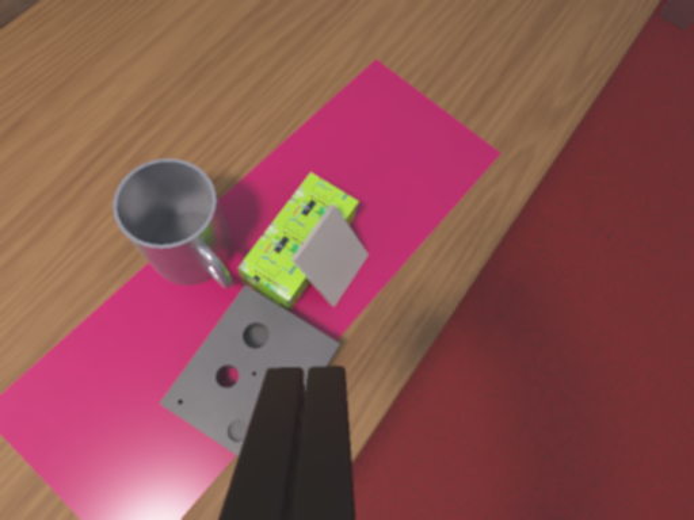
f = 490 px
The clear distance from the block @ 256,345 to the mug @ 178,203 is 11 mm.
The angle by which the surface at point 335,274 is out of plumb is 37°.
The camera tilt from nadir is 20°.
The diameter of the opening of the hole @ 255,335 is 26 mm.
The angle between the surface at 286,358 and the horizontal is 0°.
